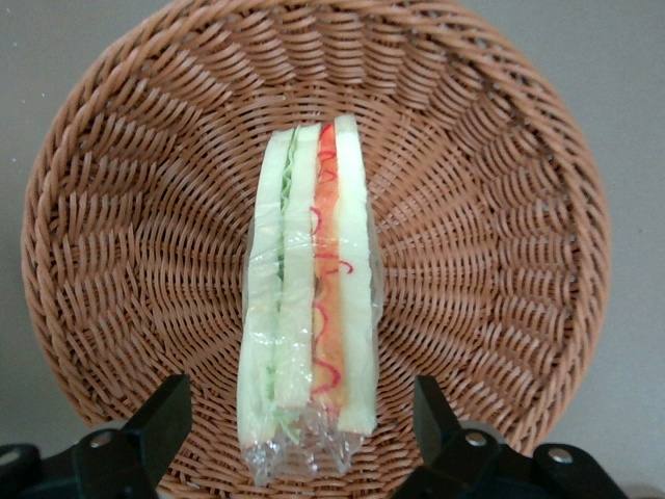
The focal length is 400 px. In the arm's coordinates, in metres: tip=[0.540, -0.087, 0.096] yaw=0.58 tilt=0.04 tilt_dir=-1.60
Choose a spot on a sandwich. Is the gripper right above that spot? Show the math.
Sandwich: at (308, 301)
Spot straight below the gripper: (305, 383)
Error right in the image ≈ 0.002 m
Error up in the image ≈ 0.037 m
Image right, in the arm's axes = (cos(yaw), sin(yaw)) = (cos(0.58), sin(0.58)) = (0.836, 0.548)
Image up, in the arm's axes = (-sin(yaw), cos(yaw)) = (-0.548, 0.836)
Move = error right × image right + error up × image up = 0.002 × (0.836, 0.548) + 0.037 × (-0.548, 0.836) = (-0.019, 0.032) m
New position = tip + move = (0.540, -0.087) + (-0.019, 0.032) = (0.521, -0.055) m
Distance to move = √((-0.019)² + 0.032²) = 0.037 m
Lined up (within 0.02 m)? 0.037 ≥ 0.02, so no
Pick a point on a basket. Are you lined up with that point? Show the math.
Basket: at (499, 208)
Spot straight below the gripper: (305, 383)
Error right in the image ≈ 0.105 m
Error up in the image ≈ 0.062 m
Image right, in the arm's axes = (cos(yaw), sin(yaw)) = (cos(0.58), sin(0.58)) = (0.836, 0.548)
Image up, in the arm's axes = (-sin(yaw), cos(yaw)) = (-0.548, 0.836)
Move = error right × image right + error up × image up = 0.105 × (0.836, 0.548) + 0.062 × (-0.548, 0.836) = (0.054, 0.109) m
New position = tip + move = (0.540, -0.087) + (0.054, 0.109) = (0.594, 0.022) m
Distance to move = √(0.054² + 0.109²) = 0.122 m
Lined up (within 0.02 m)? 0.122 ≥ 0.02, so no
